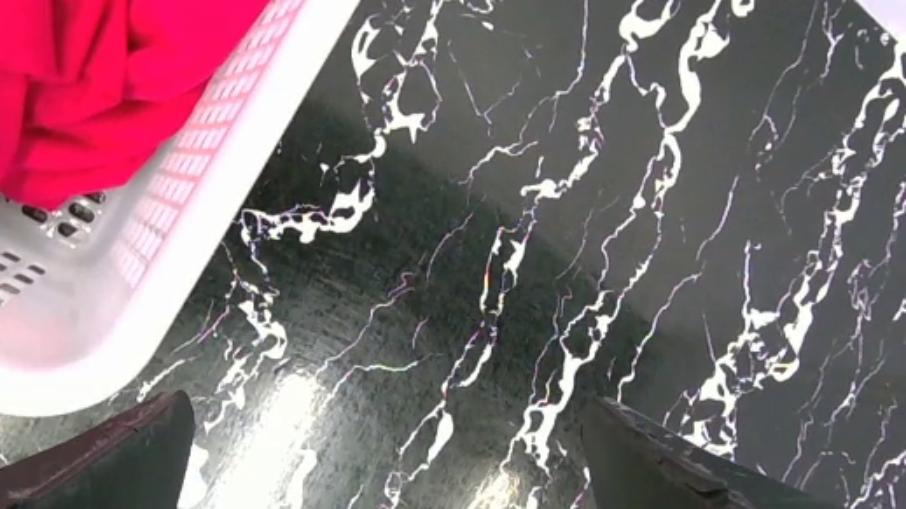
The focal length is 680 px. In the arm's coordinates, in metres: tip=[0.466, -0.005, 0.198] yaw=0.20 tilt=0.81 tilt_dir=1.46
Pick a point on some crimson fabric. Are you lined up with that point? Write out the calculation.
Crimson fabric: at (27, 41)
Where the gripper would land if lowered vertically: (272, 325)
Offset right in the picture ≈ -0.088 m
Offset up in the picture ≈ 0.100 m
Picture right, in the arm's axes = (cos(yaw), sin(yaw)) = (cos(0.20), sin(0.20)) = (0.980, 0.199)
Picture up, in the arm's axes = (-sin(yaw), cos(yaw)) = (-0.199, 0.980)
Move = offset right * picture right + offset up * picture up = -0.088 * (0.980, 0.199) + 0.100 * (-0.199, 0.980) = (-0.106, 0.080) m
Target = tip + move = (0.466, -0.005) + (-0.106, 0.080) = (0.360, 0.075) m
Distance to move = sqrt((-0.106)^2 + 0.080^2) = 0.133 m
Lined up (within 0.02 m)? 0.133 >= 0.02, so no
